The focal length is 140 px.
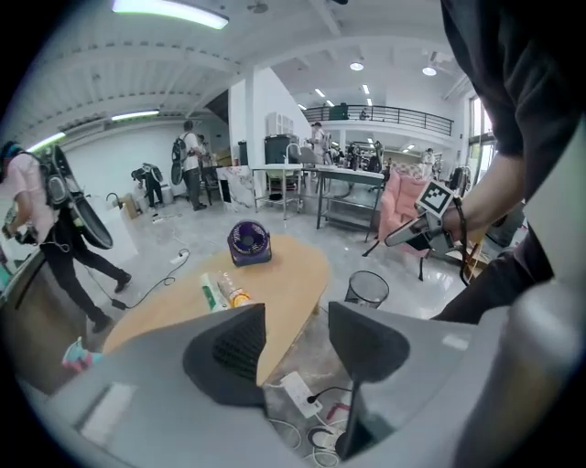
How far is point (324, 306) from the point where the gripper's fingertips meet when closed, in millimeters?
895

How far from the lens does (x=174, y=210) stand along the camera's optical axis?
8.772 ft

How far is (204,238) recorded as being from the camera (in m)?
1.622

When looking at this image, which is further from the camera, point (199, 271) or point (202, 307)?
point (199, 271)

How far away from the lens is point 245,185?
239.5 cm

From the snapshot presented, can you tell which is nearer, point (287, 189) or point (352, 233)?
point (352, 233)

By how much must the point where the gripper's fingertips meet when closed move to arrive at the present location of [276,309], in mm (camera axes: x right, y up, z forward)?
(-64, -168, 285)

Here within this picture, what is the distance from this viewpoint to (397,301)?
868mm

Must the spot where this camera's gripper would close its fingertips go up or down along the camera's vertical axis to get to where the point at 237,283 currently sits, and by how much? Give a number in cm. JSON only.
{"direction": "down", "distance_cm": 11.9}

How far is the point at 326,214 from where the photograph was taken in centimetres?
189.8

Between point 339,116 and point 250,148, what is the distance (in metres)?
5.757

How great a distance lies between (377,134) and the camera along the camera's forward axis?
5.157 meters

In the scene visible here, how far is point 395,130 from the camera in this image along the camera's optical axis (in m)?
4.387

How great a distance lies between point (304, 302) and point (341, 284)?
73.4 cm

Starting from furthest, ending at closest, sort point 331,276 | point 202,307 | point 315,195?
point 315,195
point 331,276
point 202,307

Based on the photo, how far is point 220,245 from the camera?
4.901ft

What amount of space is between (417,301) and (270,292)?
3.883ft

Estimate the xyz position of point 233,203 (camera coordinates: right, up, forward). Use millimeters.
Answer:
(-1121, 622, 2366)

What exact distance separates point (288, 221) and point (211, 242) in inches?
43.54

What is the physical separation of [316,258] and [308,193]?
78.24 inches

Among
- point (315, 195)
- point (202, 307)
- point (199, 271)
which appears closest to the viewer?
point (202, 307)

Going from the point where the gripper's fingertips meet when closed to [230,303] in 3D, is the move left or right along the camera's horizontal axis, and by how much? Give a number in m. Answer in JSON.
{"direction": "left", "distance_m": 0.198}

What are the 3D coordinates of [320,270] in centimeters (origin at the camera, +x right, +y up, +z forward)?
(10.4, -13.4, 54.9)

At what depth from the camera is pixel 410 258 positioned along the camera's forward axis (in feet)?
4.277

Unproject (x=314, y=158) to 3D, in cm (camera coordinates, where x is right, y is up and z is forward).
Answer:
(32.3, 133.3, 213.7)

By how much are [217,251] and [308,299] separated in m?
1.305

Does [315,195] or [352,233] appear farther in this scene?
[315,195]
